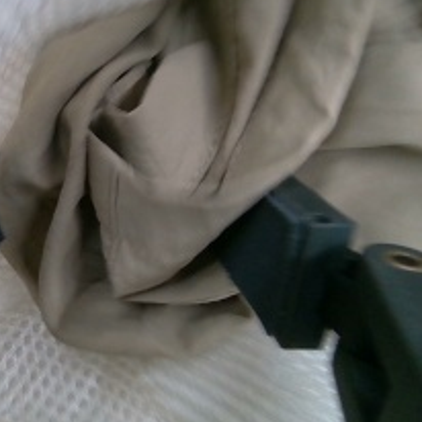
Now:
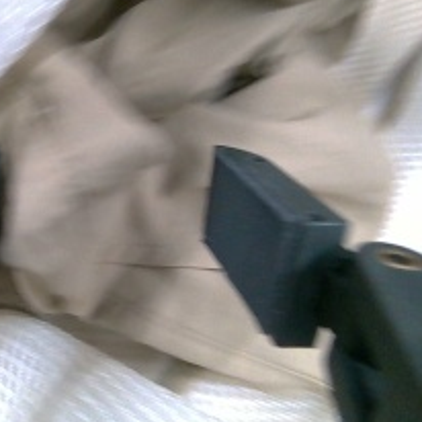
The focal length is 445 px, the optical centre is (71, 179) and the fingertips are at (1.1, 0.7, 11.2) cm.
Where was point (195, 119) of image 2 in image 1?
[405, 53]
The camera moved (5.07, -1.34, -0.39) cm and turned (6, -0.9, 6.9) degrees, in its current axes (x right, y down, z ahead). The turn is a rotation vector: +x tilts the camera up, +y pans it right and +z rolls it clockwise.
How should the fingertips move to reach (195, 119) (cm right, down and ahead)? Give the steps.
Same point in image 1: (405, 53)
Lens distortion: small
Corrected for the turn = (405, 53) rotated by (-6, 0.9, -6.9) degrees = (392, 62)
Disparity in x = 392 − 195 = 197 px
Pixels from centre = 392 − 71 = 321 px
Depth = (focal length × move right − pixels from centre × move ahead) / disparity = (445 × 5.07 − 321 × (-0.39)) / 197 = (2256.15 − (-125.19)) / 197 = 2381.34 / 197 = 12.1 cm
Right of the camera = (x − centre x) × depth / focal length = (195 − 71) × 12.1 / 445 = 3.4 cm
Down from the camera = (y − centre y) × depth / focal length = (119 − 179) × 12.1 / 445 = -1.6 cm
Offset = (right, down, depth) − fingertips = (3.4, -1.6, 12.1) − (1.1, 0.7, 11.2) = (2.3, -2.3, 0.9) cm
Between the fingers? no
